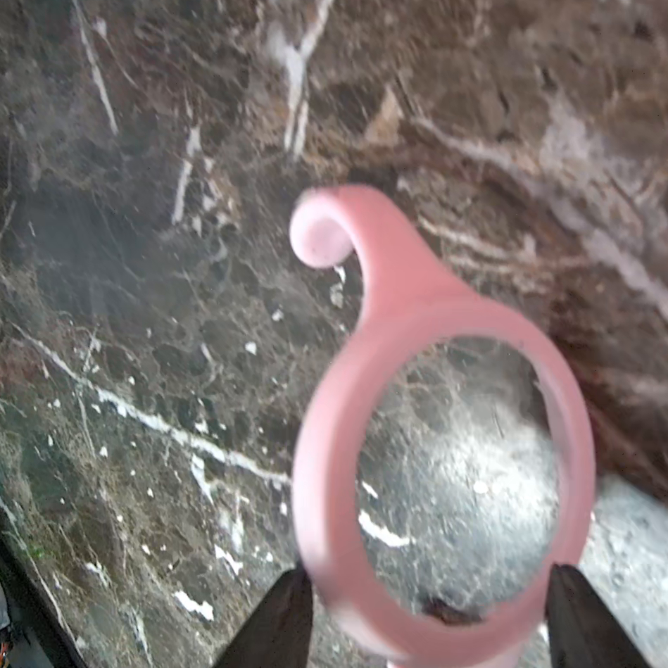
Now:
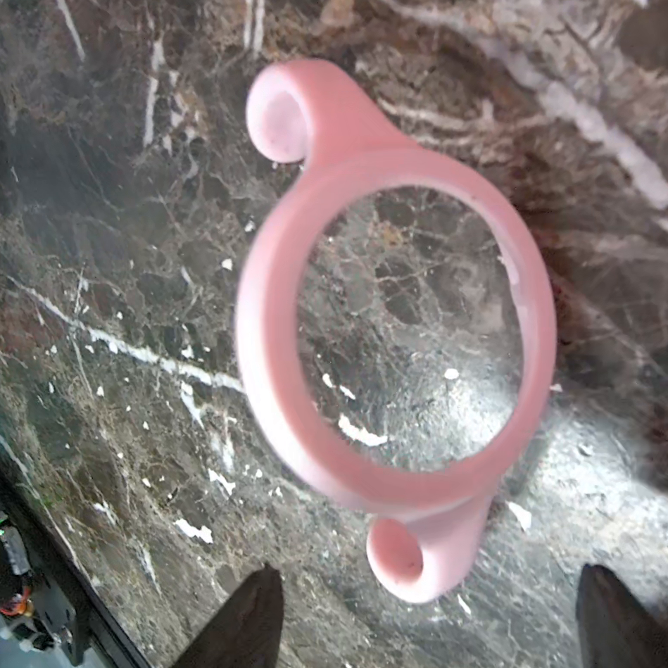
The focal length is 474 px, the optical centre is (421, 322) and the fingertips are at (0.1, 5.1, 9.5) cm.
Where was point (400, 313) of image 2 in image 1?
[430, 421]
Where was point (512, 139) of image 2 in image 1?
[553, 275]
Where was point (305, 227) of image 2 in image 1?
[372, 380]
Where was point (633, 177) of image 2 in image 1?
out of view
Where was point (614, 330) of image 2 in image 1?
[650, 469]
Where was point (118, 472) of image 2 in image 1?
[116, 535]
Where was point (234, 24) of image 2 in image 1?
[275, 125]
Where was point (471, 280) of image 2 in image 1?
[506, 400]
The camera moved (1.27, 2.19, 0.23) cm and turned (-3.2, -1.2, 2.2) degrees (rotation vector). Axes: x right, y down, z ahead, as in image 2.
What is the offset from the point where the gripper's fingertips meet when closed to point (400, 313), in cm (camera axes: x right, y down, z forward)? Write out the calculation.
Same point in image 1: (430, 421)
Lens distortion: small, but non-square pixels can throw off triangulation
Estimated depth ≈ 14.0 cm
Right of the camera = (x - centre x) × depth / focal length = (400 - 421) × 14.0 / 474 = -0.6 cm
Down from the camera = (y - centre y) × depth / focal length = (313 - 322) × 14.0 / 474 = -0.3 cm
Offset = (right, down, depth) - fingertips = (-0.6, -0.3, 14.0) - (0.1, 5.1, 9.5) = (-0.7, -5.4, 4.5) cm
If I closed now, would that point be between the fingertips? no
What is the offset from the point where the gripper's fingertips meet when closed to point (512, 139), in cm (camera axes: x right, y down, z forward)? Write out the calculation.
Same point in image 1: (553, 275)
Lens distortion: small, but non-square pixels can throw off triangulation
Estimated depth ≈ 11.2 cm
Right of the camera ≈ 2.2 cm
Down from the camera ≈ -4.0 cm
Offset = (right, down, depth) - fingertips = (2.2, -4.0, 11.2) - (0.1, 5.1, 9.5) = (2.1, -9.1, 1.7) cm
If I closed now, would that point be between the fingertips? no
